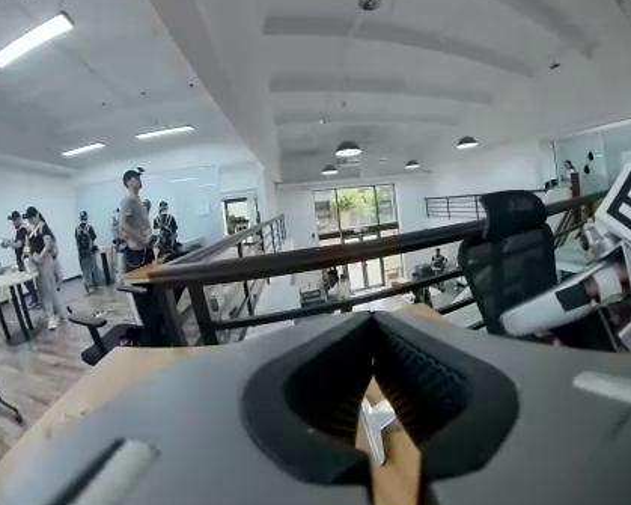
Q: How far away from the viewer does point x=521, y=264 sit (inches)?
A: 25.9 in
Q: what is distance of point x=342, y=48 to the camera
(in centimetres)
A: 285.9 cm
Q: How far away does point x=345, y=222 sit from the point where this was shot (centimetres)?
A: 739.1 cm
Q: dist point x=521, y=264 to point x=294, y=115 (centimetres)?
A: 583.5 cm
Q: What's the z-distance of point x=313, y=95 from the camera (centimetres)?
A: 427.2 cm
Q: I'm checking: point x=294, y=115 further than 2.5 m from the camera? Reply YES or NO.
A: YES
